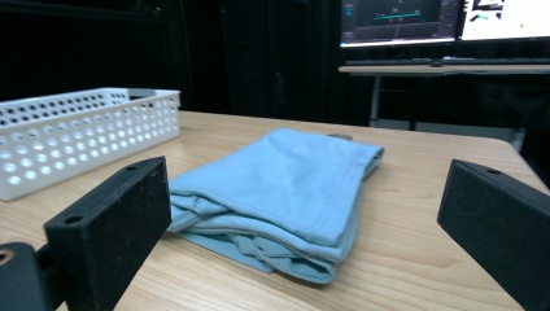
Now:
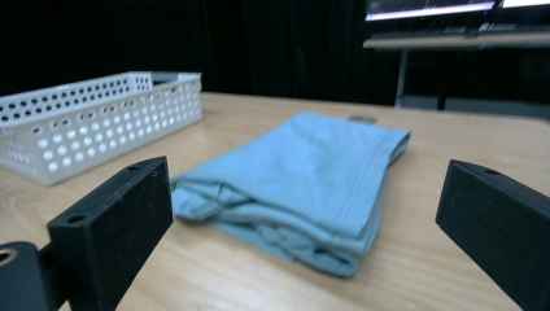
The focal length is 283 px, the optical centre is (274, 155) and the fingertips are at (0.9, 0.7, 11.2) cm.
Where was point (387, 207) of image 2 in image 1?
[362, 218]
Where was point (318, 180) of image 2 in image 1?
[296, 191]
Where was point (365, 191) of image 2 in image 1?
[341, 200]
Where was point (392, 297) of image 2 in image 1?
[370, 304]
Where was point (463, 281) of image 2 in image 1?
[438, 287]
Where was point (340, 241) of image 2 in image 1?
[318, 248]
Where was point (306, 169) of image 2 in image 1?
[284, 180]
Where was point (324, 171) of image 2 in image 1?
[302, 182]
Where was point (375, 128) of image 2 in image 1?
[350, 143]
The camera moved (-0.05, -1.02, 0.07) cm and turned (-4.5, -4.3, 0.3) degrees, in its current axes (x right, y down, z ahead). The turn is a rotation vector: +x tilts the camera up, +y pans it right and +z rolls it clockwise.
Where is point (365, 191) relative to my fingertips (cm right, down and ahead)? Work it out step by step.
Match in image 1: (341, 200)
Lens distortion: small
Without the rotation = (341, 200) rotated by (4.5, 4.3, -0.3) degrees = (363, 178)
Disparity in y = 178 - 191 = -13 px
Pixels from centre = 178 - 155 = 23 px
Depth = (focal length · move down - pixels from centre · move ahead) / disparity = (283 · (-1.02) - 23 · 0.07) / (-13) = (-288.66 - 1.61) / (-13) = -290.27 / (-13) = 22.3 cm
Right of the camera = (x - centre x) · depth / focal length = (365 - 274) · 22.3 / 283 = 7.2 cm
Down from the camera = (y - centre y) · depth / focal length = (191 - 155) · 22.3 / 283 = 2.8 cm
Offset = (right, down, depth) - fingertips = (7.2, 2.8, 22.3) - (0.9, 0.7, 11.2) = (6.3, 2.1, 11.1) cm
If I closed now, would that point be between the fingertips? no
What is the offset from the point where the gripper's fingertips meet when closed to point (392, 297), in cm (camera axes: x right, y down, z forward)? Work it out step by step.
Match in image 1: (370, 304)
Lens distortion: small
Without the rotation = (370, 304) rotated by (4.5, 4.3, -0.3) degrees = (391, 280)
Disparity in y = 280 - 297 = -17 px
Pixels from centre = 280 - 155 = 125 px
Depth = (focal length · move down - pixels from centre · move ahead) / disparity = (283 · (-1.02) - 125 · 0.07) / (-17) = (-288.66 - 8.75) / (-17) = -297.41 / (-17) = 17.5 cm
Right of the camera ≈ 7.4 cm
Down from the camera ≈ 8.9 cm
Offset = (right, down, depth) - fingertips = (7.4, 8.9, 17.5) - (0.9, 0.7, 11.2) = (6.5, 8.2, 6.3) cm
If I closed now, would that point be between the fingertips? no
